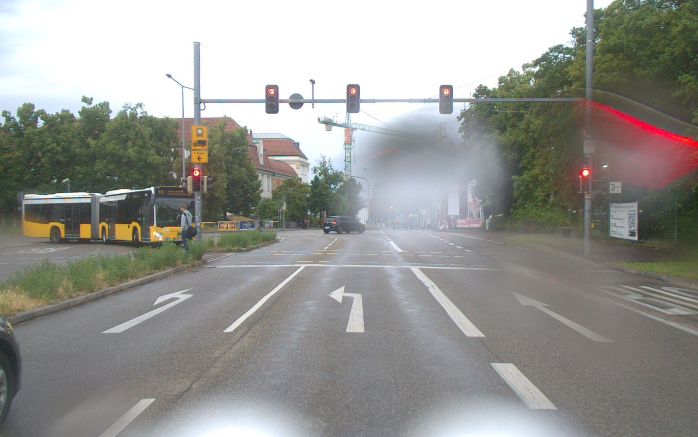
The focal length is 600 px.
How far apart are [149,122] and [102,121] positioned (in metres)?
5.59

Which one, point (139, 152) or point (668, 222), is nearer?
point (668, 222)

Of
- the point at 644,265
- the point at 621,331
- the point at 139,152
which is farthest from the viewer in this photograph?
the point at 139,152

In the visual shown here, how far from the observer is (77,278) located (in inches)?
470

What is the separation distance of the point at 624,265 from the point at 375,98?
1055cm

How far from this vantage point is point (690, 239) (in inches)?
932

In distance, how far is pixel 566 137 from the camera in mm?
30195

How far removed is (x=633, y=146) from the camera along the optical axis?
2486cm

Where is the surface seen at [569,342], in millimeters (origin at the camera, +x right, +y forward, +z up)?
(2734, 7454, -1465)

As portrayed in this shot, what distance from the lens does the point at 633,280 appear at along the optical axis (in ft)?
49.0

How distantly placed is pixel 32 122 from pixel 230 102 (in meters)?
61.7

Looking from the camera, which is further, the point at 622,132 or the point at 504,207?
the point at 504,207

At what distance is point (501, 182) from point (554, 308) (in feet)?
150

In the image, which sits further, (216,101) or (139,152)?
(139,152)

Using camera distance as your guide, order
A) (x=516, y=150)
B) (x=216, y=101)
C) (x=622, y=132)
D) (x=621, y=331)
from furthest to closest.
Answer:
1. (x=516, y=150)
2. (x=622, y=132)
3. (x=216, y=101)
4. (x=621, y=331)

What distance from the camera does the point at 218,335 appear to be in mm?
7654

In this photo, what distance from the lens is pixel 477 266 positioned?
18620 millimetres

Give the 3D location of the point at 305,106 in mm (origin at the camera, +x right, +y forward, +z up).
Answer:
(-1716, 23516, 4161)

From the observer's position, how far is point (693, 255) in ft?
70.8

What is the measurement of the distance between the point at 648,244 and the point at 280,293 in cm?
2137

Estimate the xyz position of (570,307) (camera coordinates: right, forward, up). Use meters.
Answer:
(3.82, 10.36, -1.46)

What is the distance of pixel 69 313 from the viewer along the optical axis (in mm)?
10010

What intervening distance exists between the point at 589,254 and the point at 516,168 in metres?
32.4
